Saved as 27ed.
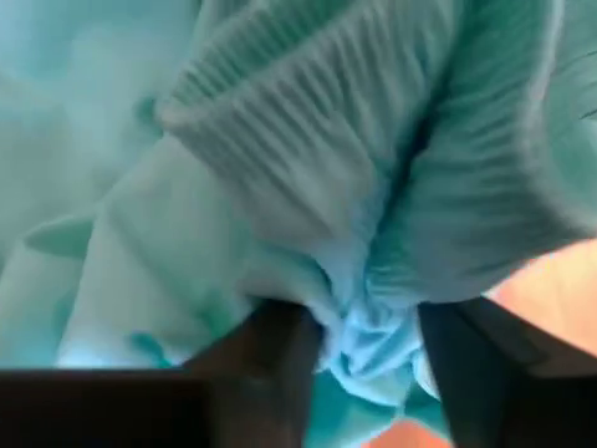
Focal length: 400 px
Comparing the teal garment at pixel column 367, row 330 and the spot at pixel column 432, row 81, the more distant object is the teal garment at pixel column 367, row 330.
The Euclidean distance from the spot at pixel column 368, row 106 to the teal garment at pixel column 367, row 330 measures 0.050 meters.
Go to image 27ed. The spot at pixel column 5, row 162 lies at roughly 0.140 meters from the camera.
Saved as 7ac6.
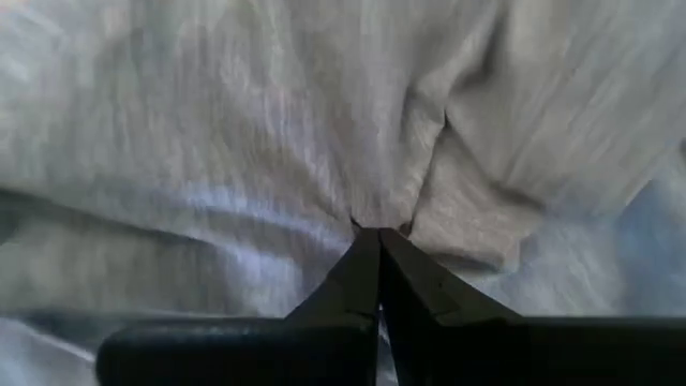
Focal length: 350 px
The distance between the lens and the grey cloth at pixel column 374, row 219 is 0.105 meters.
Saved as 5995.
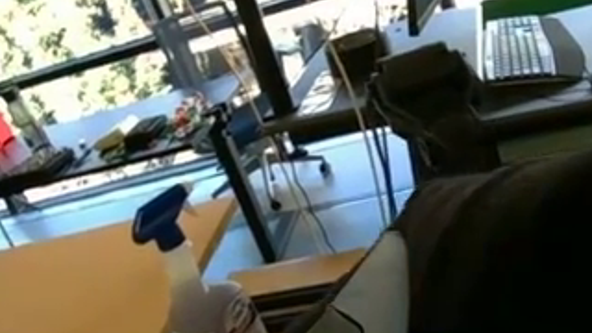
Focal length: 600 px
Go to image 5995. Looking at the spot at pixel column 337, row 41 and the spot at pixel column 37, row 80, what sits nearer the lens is the spot at pixel column 337, row 41.
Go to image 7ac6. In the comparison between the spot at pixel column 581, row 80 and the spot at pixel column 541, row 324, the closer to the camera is the spot at pixel column 541, row 324.
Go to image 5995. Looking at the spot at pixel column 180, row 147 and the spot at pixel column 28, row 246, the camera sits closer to the spot at pixel column 28, row 246.
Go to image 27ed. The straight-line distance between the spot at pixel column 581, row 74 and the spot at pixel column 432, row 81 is 0.029 meters.
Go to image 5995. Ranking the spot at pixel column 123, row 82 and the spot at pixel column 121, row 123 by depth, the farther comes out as the spot at pixel column 123, row 82.
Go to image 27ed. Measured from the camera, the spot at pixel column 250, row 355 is 0.062 meters away.
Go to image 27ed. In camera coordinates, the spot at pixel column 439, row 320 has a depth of 0.085 meters.
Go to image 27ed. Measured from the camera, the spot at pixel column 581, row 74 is 0.071 meters away.
